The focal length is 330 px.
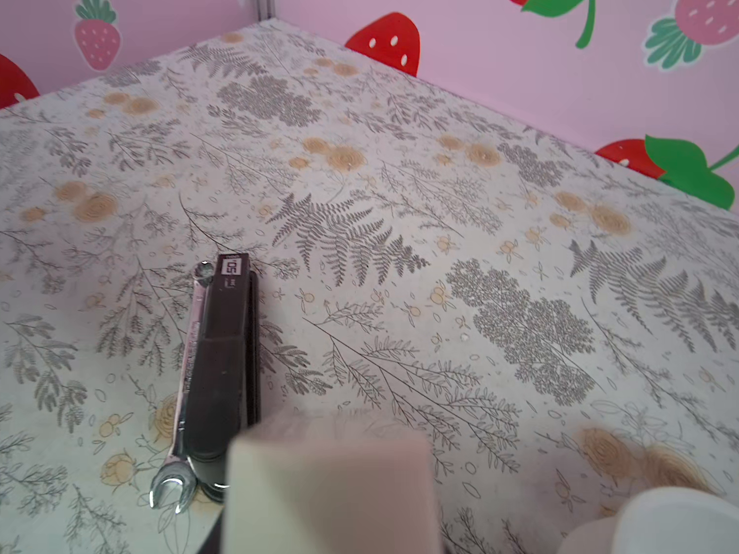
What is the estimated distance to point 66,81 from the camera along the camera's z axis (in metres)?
0.436

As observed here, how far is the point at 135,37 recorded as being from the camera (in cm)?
48.5

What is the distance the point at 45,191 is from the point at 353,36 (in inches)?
20.98

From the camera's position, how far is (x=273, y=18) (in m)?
0.619

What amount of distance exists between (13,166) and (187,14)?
40.2 cm

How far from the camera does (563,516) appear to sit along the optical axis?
0.215 meters

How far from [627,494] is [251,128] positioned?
460 millimetres

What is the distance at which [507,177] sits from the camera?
1.341 feet

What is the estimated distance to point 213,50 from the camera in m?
0.507

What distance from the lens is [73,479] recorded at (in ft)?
0.572

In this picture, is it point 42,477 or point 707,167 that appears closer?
point 42,477

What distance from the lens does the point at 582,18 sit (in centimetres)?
42.6

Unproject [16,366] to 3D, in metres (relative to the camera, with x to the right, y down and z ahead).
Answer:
(-0.246, 0.059, 0.200)

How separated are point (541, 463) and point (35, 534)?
0.298 metres

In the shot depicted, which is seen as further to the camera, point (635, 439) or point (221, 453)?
point (635, 439)

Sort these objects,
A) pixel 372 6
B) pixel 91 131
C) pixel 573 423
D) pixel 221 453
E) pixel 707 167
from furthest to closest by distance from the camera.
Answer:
pixel 372 6 > pixel 707 167 > pixel 91 131 > pixel 573 423 > pixel 221 453

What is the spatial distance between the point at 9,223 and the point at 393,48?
1.881 feet

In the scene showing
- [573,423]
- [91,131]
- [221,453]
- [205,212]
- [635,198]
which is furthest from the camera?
[635,198]

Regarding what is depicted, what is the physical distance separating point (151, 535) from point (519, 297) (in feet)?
1.001

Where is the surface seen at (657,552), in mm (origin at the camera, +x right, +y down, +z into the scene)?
(147, 134, 197)

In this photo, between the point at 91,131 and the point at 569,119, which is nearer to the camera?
the point at 91,131

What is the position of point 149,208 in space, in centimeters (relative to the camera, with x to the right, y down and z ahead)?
(-21.8, -6.3, 29.9)

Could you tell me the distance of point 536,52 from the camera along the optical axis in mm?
466
